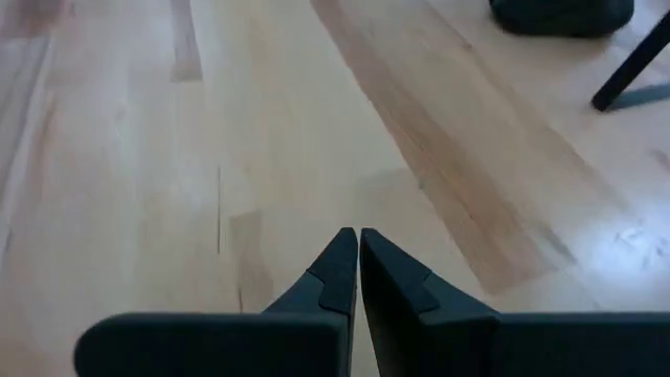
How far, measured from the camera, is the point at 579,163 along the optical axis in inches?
7.13

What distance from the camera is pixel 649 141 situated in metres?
0.193

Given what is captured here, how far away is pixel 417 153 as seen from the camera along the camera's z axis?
182 mm

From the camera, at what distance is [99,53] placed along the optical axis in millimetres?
226

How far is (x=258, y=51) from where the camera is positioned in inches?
9.13

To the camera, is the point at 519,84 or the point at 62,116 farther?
the point at 519,84

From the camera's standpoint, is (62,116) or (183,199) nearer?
(183,199)

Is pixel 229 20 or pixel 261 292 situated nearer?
pixel 261 292

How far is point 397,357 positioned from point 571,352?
0.127ft

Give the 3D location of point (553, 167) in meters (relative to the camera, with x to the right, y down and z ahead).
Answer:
(0.117, -0.012, 0.179)

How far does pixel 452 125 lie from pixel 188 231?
151 mm

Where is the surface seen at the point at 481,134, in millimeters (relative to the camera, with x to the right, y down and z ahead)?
(84, -31, 191)

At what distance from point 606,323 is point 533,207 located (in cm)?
14.7

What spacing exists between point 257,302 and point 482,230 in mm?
103

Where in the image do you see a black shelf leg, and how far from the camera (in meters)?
[633,63], 0.180 meters

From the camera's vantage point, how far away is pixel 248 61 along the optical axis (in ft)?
0.738

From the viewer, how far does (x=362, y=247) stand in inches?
3.60

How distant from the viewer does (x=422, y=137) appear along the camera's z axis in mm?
189
